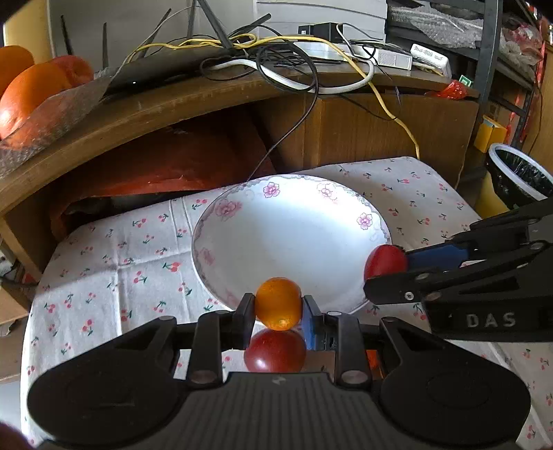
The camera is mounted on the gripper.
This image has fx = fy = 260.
is the camera less than 4cm away from the spot at x=350, y=348
(yes/no)
no
When you look at this photo, can you tell me which of the two, the spot at x=139, y=107 or the spot at x=471, y=105, is positioned farther away from the camera that took it?
the spot at x=471, y=105
the spot at x=458, y=252 or the spot at x=324, y=67 nearer to camera
the spot at x=458, y=252
how far the spot at x=324, y=67 from the spot at x=350, y=348
33.7cm
Estimate the distance from the camera to the spot at x=102, y=114.
19.7cm
Distance from the spot at x=471, y=105 to the spot at x=139, y=107?
59.0cm
